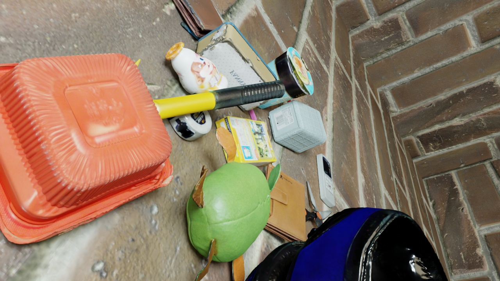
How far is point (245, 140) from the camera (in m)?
0.653
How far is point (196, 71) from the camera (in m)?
0.541
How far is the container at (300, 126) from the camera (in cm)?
83.8
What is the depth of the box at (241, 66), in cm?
68.5
